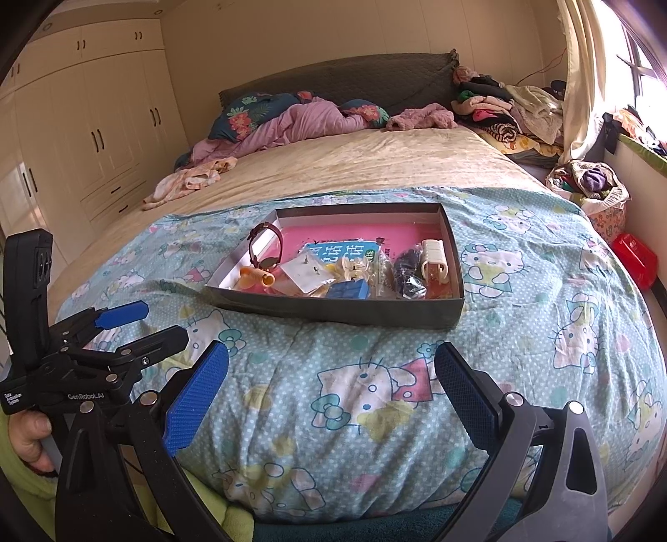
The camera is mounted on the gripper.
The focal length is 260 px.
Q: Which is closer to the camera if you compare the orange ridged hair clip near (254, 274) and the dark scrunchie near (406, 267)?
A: The dark scrunchie.
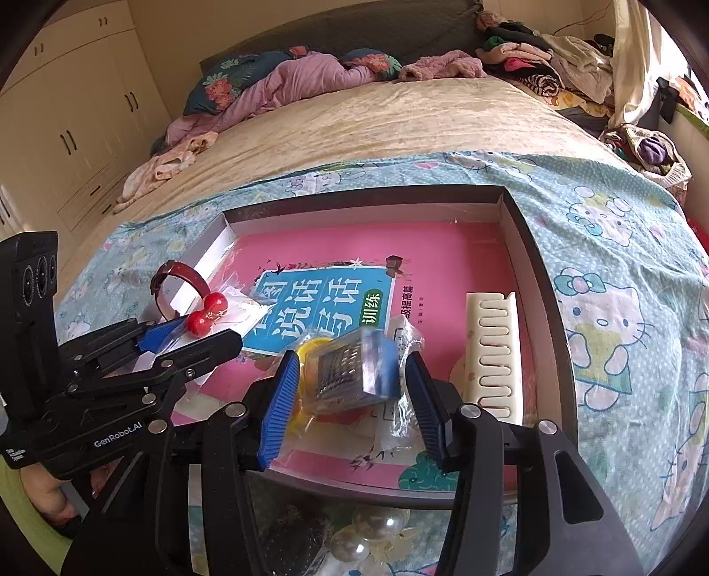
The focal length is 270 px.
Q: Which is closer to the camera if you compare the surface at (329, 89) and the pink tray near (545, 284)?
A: The pink tray near (545, 284).
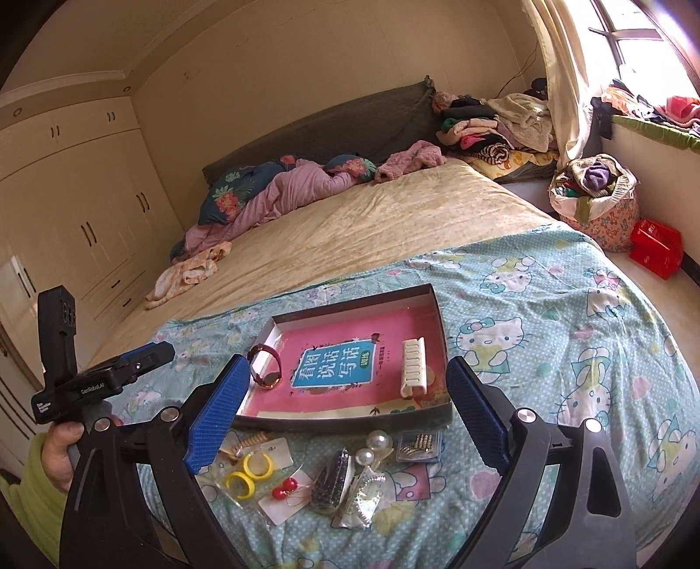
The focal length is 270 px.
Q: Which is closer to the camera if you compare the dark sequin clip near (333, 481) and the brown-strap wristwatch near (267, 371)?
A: The dark sequin clip.
